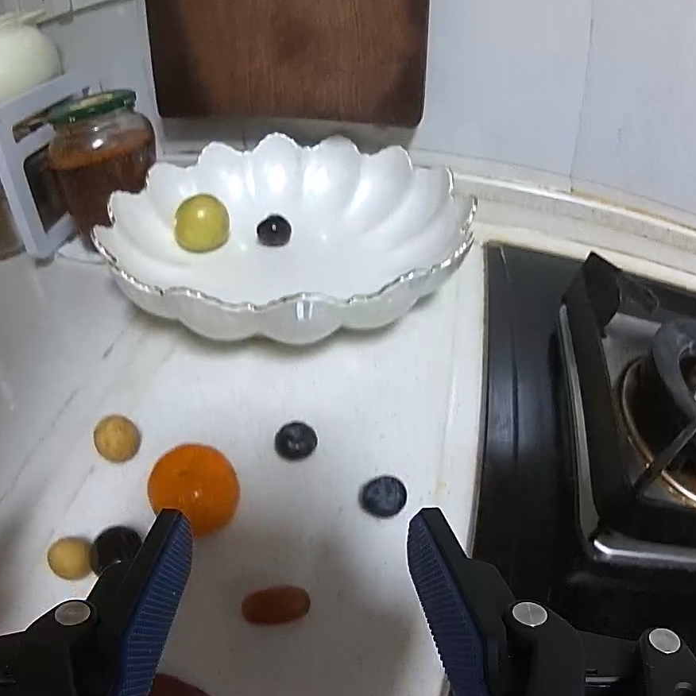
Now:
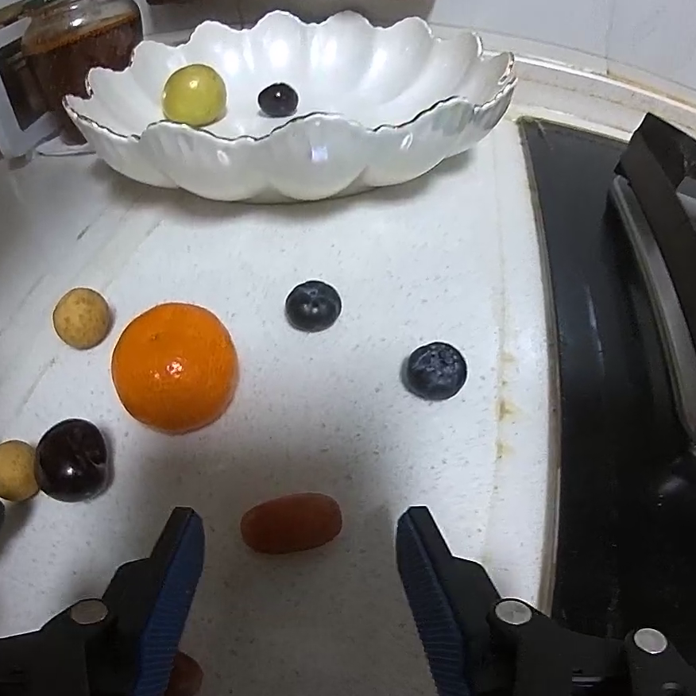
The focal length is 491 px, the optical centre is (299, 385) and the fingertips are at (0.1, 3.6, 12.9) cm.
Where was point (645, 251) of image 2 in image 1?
[573, 381]
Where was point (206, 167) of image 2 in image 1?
[214, 321]
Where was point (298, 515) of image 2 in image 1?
[281, 600]
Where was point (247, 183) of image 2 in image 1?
[246, 331]
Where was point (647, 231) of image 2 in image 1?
[575, 365]
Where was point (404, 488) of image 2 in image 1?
[355, 582]
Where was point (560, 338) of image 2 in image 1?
[485, 469]
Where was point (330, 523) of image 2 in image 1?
[304, 606]
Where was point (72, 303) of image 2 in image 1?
[111, 429]
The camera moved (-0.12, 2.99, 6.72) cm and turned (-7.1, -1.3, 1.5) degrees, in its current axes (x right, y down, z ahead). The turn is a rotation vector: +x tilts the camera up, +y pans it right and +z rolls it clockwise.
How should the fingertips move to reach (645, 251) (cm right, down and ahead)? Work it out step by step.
Match in image 1: (573, 381)
Lens distortion: too large to triangulate
Depth by eye ≈ 20.0 cm
Right of the camera ≈ 17.9 cm
Down from the camera ≈ -6.9 cm
From the fingertips = (right, down, depth) − fingertips = (17.9, -6.9, 20.0) − (0.1, 3.6, 12.9) = (17.8, -10.5, 7.1) cm
Would the fingertips close on that exact spot? no
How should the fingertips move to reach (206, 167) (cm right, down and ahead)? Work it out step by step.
Match in image 1: (214, 321)
Lens distortion: too large to triangulate
Depth by eye ≈ 20.3 cm
Right of the camera ≈ -4.2 cm
Down from the camera ≈ -9.8 cm
From the fingertips = (right, down, depth) − fingertips = (-4.2, -9.8, 20.3) − (0.1, 3.6, 12.9) = (-4.3, -13.4, 7.4) cm
Would the fingertips close on that exact spot? no
